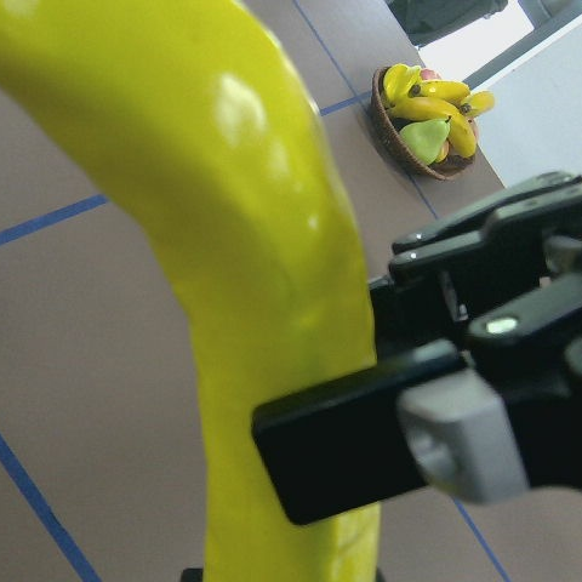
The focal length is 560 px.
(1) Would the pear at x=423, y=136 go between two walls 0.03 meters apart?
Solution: No.
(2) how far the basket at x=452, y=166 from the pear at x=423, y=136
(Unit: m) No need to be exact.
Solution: 0.13 meters.
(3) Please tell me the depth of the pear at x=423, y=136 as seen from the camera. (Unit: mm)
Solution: 919 millimeters.
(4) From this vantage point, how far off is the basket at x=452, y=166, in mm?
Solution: 1017 millimeters.
